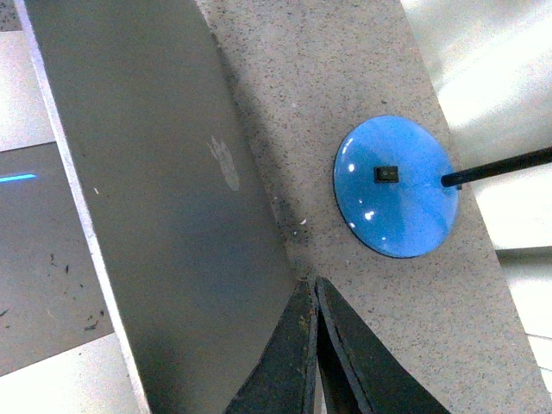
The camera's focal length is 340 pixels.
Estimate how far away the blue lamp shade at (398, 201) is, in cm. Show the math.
Actual size ≈ 14.0 cm
Opposite edges: (380, 116), (410, 257)
Size in the image = √((410 − 380)² + (257 − 116)²) = 144 px
Distance = focal length × actual size / size in the image = 340 × 14.0 / 144 = 33.1 cm
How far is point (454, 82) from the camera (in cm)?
37.9
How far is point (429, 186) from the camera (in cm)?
32.3
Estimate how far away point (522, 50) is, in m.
0.300
